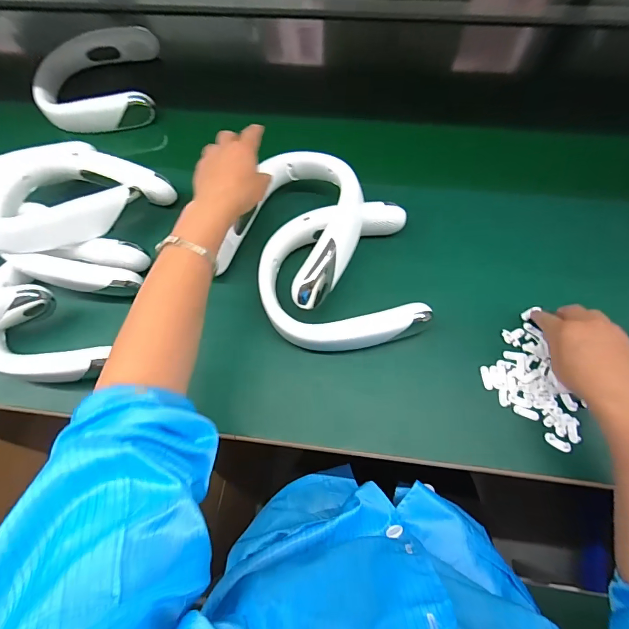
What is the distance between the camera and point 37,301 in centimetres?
49.9

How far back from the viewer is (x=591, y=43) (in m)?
1.35

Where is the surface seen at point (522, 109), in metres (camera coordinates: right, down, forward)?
(0.923, -0.905, 1.745)

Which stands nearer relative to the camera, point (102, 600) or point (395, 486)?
point (102, 600)

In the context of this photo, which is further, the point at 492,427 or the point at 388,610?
the point at 492,427

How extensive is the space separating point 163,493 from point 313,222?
14.54 inches

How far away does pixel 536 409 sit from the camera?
453mm

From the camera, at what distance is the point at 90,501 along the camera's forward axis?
0.839ft

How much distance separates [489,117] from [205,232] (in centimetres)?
205.7

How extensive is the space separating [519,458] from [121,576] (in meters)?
0.42

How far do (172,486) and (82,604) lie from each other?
0.08 meters

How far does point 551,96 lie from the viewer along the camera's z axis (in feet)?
5.15

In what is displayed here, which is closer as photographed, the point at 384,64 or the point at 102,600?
the point at 102,600

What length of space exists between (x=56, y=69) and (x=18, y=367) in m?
0.56

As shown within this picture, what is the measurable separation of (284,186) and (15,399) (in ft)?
1.53

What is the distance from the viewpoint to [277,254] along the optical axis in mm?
523

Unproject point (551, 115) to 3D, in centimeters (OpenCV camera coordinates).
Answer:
(96.9, -81.0, 160.8)

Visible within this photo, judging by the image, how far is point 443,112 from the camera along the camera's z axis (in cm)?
223.2

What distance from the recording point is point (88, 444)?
268 mm

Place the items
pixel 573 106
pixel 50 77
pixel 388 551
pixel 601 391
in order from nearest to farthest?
1. pixel 388 551
2. pixel 601 391
3. pixel 50 77
4. pixel 573 106

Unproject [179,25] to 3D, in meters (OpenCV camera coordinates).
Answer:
(-0.539, -1.155, 1.623)

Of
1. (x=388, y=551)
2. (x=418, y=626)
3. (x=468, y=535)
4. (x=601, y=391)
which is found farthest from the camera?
(x=468, y=535)

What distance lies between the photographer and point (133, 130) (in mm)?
707
